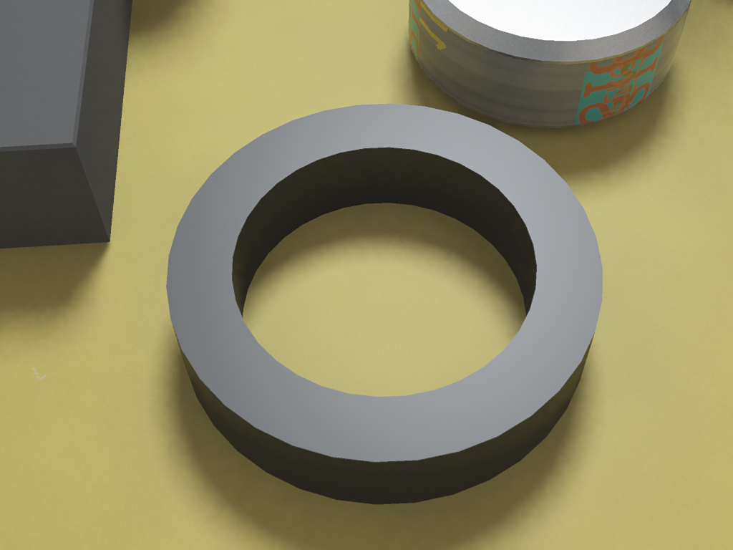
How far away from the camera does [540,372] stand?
245 millimetres

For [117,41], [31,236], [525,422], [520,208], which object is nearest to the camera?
[525,422]

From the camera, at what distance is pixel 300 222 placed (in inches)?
11.79

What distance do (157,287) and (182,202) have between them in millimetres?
30

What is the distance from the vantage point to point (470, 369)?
27.3 centimetres

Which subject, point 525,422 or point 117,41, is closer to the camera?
point 525,422

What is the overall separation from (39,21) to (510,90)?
13.3 cm

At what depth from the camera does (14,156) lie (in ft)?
0.874

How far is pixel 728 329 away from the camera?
0.279m

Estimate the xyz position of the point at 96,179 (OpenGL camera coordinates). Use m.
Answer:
(-0.073, 0.026, -0.286)

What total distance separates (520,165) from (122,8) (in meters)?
0.143

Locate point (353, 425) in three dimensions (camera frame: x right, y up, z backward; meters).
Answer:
(-0.003, -0.034, -0.238)

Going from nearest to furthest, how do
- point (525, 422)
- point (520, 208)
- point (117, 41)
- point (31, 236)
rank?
point (525, 422) < point (520, 208) < point (31, 236) < point (117, 41)

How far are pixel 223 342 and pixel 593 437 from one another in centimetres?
9.4

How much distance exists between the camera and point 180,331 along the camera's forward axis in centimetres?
25.3

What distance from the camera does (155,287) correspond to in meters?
0.290

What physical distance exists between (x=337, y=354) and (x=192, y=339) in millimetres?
42

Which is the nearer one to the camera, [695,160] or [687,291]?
[687,291]

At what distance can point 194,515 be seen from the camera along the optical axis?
0.252 metres

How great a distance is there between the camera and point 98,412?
26.8cm

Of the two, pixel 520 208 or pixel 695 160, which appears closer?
pixel 520 208

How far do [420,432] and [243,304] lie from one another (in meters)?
0.071

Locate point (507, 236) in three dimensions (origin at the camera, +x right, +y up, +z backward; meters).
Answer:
(0.038, 0.010, -0.285)
